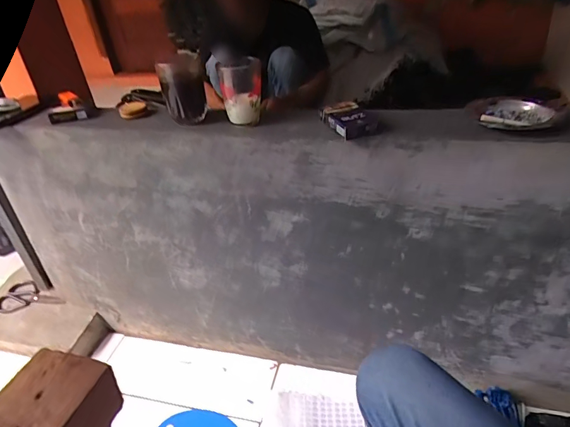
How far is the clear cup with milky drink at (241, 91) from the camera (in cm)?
65.4
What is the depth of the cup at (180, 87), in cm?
68.1
